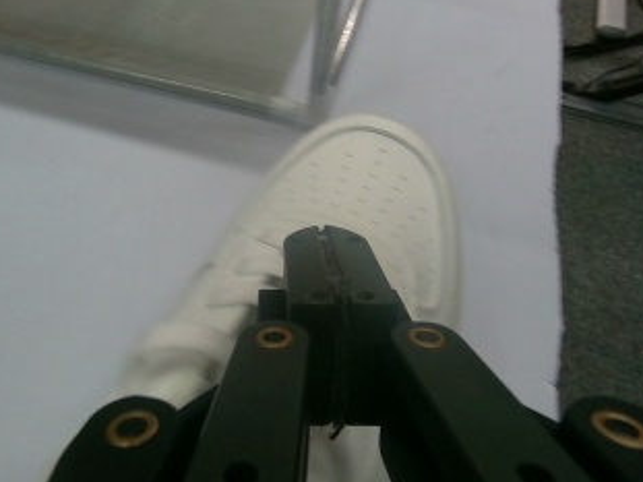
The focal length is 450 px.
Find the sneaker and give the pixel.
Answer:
[362,185]

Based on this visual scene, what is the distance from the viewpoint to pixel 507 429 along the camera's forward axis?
55mm

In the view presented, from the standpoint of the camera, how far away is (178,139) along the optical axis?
24.9cm

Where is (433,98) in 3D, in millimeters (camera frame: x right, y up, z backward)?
(66, 86, -276)

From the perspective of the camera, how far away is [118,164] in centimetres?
23.9

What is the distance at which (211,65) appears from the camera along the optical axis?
0.272 meters

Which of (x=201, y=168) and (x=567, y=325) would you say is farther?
(x=567, y=325)

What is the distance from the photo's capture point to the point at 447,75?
0.936 ft

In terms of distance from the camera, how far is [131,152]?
0.243 metres

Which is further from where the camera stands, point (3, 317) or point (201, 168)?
point (201, 168)

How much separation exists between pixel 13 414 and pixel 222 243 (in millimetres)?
117

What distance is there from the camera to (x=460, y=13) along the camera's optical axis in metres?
0.312

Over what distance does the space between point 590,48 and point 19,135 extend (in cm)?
144.1

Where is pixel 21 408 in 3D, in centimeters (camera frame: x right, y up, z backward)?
(-12.8, -7.2, -18.1)

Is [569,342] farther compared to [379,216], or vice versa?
[569,342]

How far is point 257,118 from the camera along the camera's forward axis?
10.20 inches

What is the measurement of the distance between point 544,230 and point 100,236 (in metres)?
0.227

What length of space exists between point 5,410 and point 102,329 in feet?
0.165
